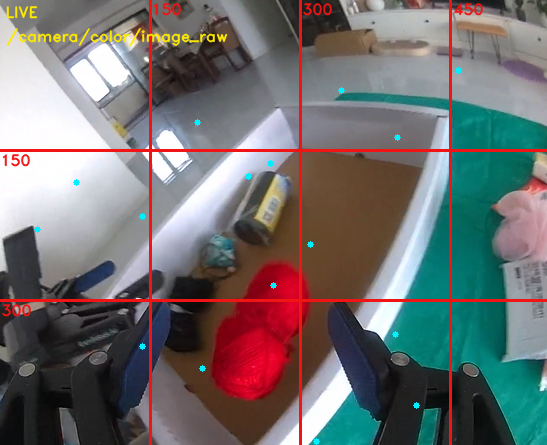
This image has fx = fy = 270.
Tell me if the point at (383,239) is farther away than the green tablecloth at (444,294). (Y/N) Y.
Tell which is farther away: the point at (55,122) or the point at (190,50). The point at (190,50).
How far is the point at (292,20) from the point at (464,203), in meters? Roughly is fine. 3.4 metres.
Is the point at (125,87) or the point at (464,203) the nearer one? The point at (464,203).
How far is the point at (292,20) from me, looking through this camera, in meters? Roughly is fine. 2.6 metres.
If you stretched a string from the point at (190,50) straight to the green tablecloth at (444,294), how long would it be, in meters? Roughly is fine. 4.4 metres.
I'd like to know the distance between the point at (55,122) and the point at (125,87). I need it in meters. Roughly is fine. 3.4 metres.
